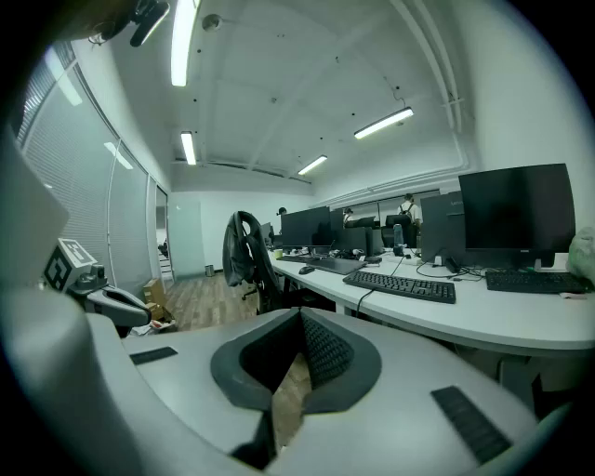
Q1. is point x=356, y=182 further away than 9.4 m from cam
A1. nope

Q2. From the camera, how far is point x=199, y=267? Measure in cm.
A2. 341.7 cm

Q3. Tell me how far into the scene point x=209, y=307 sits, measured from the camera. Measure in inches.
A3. 71.0 in

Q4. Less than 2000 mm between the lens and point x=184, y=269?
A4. nope

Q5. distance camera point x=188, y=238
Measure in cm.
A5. 329.0 cm

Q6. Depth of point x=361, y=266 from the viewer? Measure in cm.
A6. 80.9 cm

